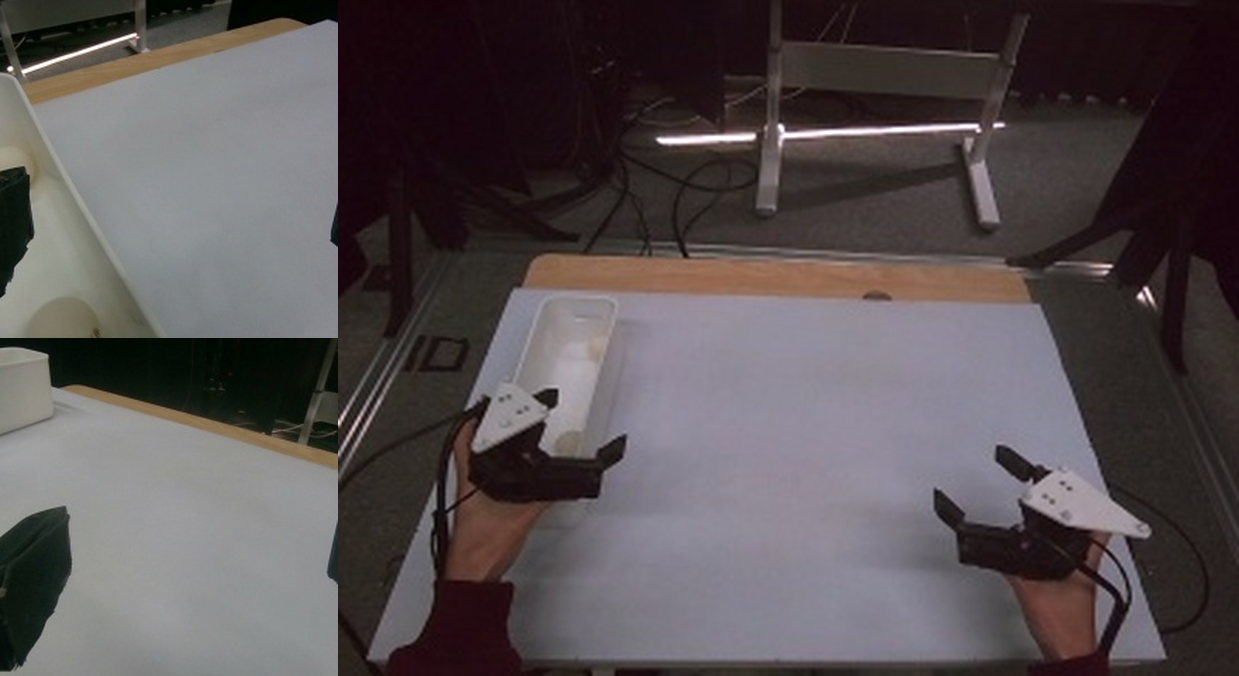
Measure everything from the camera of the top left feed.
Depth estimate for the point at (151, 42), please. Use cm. About 203.5 cm
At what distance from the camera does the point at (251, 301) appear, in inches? About 8.2 in
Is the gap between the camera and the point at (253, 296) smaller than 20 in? Yes
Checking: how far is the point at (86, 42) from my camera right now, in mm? About 1982 mm
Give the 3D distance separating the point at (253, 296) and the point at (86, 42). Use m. About 2.082 m
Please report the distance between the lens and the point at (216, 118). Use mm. About 361 mm
